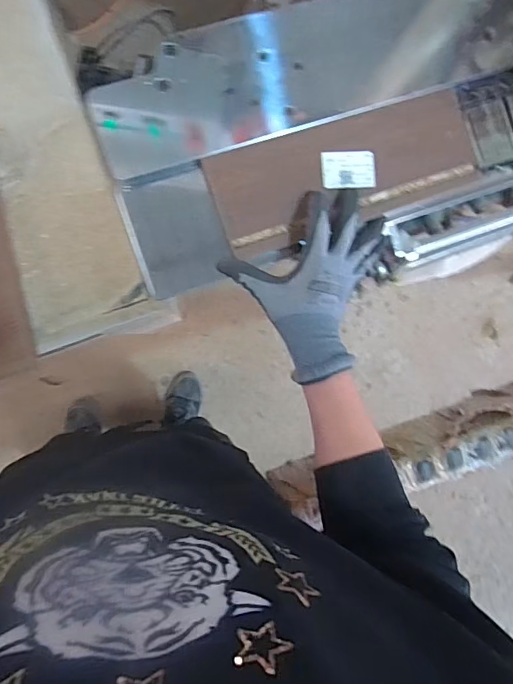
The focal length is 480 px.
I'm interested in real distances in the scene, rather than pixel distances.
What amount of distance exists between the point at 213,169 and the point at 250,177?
0.137 feet

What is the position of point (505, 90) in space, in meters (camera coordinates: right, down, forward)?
(0.303, -0.307, 0.564)

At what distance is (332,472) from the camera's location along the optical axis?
1.612 feet

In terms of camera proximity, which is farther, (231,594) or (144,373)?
(144,373)

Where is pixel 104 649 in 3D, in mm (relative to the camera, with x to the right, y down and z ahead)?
(-70, 141, 235)

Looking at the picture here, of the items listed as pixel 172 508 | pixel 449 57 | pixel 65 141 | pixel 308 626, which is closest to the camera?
pixel 308 626

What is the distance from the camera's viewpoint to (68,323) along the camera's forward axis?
0.53m

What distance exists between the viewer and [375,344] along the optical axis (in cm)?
156.2

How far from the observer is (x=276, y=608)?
26.4cm

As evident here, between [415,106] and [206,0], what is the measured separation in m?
1.30

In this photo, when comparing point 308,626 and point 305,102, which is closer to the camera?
point 308,626

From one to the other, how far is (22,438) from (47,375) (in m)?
0.19

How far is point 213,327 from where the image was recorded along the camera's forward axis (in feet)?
4.86

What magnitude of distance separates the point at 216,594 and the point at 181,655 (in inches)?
1.62

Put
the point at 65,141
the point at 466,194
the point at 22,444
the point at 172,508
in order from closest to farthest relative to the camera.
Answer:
the point at 172,508 < the point at 65,141 < the point at 466,194 < the point at 22,444

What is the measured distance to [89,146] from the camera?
506mm

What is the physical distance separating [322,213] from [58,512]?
14.21 inches

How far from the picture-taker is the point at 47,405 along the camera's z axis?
1435mm

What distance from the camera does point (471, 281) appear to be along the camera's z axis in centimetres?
159.9

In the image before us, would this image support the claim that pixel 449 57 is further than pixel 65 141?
Yes

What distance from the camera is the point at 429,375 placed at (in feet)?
5.28

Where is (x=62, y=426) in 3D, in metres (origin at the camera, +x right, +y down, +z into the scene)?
(-0.570, 0.245, 1.443)

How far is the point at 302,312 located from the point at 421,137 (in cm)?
25.8
